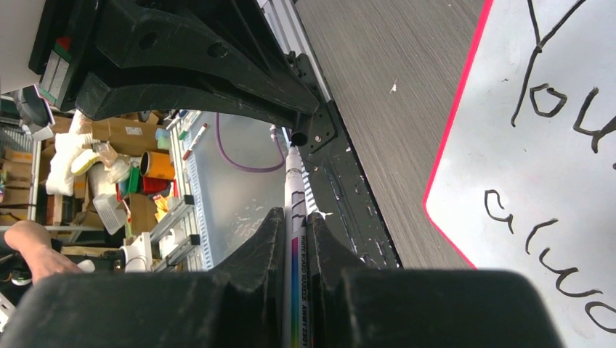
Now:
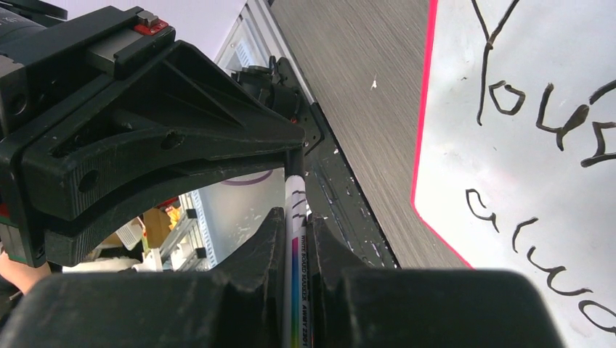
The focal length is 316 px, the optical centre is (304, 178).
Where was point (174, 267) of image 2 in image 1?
[164, 253]
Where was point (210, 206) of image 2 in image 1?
[209, 194]
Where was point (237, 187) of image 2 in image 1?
[241, 173]
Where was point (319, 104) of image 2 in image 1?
[336, 102]
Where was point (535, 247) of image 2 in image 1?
[549, 249]
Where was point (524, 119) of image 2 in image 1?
[562, 122]
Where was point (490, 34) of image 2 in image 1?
[542, 38]
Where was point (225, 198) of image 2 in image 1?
[227, 186]
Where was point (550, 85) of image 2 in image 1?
[596, 89]
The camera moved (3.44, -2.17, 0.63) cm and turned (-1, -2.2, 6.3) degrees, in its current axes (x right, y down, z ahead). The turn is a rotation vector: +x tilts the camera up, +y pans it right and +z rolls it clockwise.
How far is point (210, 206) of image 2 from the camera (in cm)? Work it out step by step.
Same point in image 1: (209, 194)
Lens distortion: small
Corrected for the turn = (209, 194) rotated by (1, 2.2, -6.3) degrees = (224, 198)
Parallax in x = 224 − 210 = 14 px
Pixels from centre = 224 − 304 = -80 px
Depth = (focal length × move right − pixels from centre × move ahead) ÷ parallax = (316 × 3.44 − (-80) × 0.63) ÷ 14 = (1087.04 − (-50.4)) ÷ 14 = 1137.44 ÷ 14 = 81.2 cm
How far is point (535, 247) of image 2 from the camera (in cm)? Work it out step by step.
Same point in image 1: (549, 249)
Lens distortion: small
Corrected for the turn = (549, 249) rotated by (1, 2.2, -6.3) degrees = (575, 217)
Parallax in x = 575 − 535 = 40 px
Pixels from centre = 575 − 304 = 271 px
Depth = (focal length × move right − pixels from centre × move ahead) ÷ parallax = (316 × 3.44 − 271 × 0.63) ÷ 40 = (1087.04 − 170.73) ÷ 40 = 916.31 ÷ 40 = 22.9 cm
